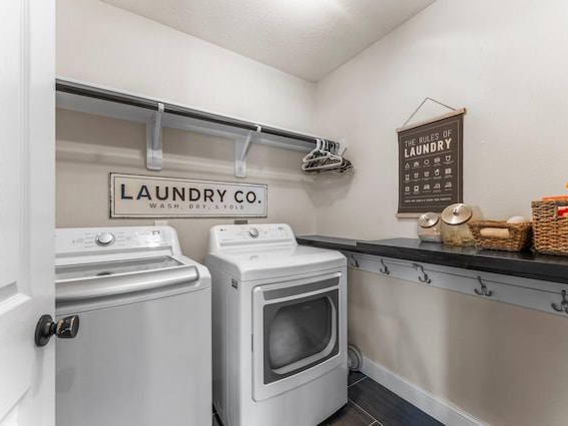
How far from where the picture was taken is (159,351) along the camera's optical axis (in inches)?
40.8

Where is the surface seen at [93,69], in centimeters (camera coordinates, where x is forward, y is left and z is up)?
(154, 116, 88)

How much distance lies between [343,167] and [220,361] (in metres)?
1.62

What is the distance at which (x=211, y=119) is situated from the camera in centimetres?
161

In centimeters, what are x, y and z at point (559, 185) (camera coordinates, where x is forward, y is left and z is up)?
(106, -121, 12)

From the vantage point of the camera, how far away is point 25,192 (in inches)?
20.7

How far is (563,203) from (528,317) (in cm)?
61

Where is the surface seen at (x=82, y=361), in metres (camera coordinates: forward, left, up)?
(0.90, 0.72, -0.53)

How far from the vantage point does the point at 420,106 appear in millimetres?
1579

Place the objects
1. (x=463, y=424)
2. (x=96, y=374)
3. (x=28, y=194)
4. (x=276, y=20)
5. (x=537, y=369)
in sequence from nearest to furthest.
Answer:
(x=28, y=194), (x=96, y=374), (x=537, y=369), (x=463, y=424), (x=276, y=20)

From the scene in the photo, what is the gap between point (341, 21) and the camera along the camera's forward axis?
1677 millimetres

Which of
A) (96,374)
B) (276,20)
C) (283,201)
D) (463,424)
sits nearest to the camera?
(96,374)

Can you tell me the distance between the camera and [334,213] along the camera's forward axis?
2237 mm

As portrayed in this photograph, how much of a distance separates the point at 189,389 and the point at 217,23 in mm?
2181

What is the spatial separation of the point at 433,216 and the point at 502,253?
46cm

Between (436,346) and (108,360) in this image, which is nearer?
(108,360)

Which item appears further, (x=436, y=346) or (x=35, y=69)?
(x=436, y=346)

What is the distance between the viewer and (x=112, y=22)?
1602mm

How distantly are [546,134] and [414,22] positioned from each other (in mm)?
1077

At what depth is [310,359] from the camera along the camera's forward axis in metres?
1.43

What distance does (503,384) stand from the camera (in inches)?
47.6

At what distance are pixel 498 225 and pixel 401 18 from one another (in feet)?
4.87
